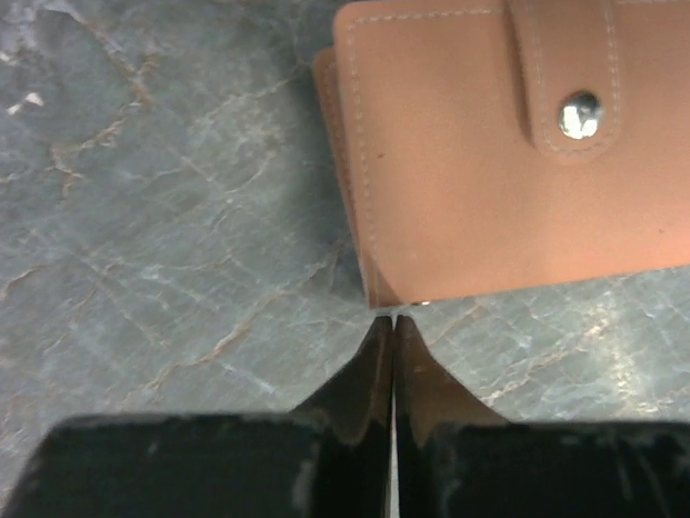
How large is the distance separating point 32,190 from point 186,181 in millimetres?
40

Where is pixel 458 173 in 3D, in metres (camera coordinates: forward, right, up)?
(0.112, 0.027, 0.020)

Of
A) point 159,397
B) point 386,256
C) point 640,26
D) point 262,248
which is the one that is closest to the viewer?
point 640,26

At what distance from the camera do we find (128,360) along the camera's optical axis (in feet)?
0.548

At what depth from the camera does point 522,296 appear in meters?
0.153

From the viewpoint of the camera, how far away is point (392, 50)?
0.099 meters

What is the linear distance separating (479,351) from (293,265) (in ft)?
0.234

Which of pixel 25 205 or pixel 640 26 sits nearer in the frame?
pixel 640 26

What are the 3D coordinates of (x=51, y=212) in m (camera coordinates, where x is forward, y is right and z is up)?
(0.141, -0.079, 0.013)

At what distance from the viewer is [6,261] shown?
0.149 m

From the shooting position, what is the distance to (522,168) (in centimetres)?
11.0

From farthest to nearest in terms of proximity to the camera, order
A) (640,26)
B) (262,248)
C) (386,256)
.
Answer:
(262,248) → (386,256) → (640,26)

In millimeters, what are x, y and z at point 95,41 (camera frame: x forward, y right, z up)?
(119, -58, 51)

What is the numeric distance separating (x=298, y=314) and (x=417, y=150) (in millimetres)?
71

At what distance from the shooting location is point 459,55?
0.099 metres

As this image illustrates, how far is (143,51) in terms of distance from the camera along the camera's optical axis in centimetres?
12.0

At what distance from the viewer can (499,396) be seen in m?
0.175

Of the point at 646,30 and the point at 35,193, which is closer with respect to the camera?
the point at 646,30

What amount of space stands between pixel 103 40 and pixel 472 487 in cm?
12.7

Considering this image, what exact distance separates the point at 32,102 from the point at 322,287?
8.7 cm

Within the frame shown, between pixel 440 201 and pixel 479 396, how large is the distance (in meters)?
0.093

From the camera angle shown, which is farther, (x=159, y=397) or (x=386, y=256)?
(x=159, y=397)

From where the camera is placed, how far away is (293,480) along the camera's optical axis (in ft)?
0.104
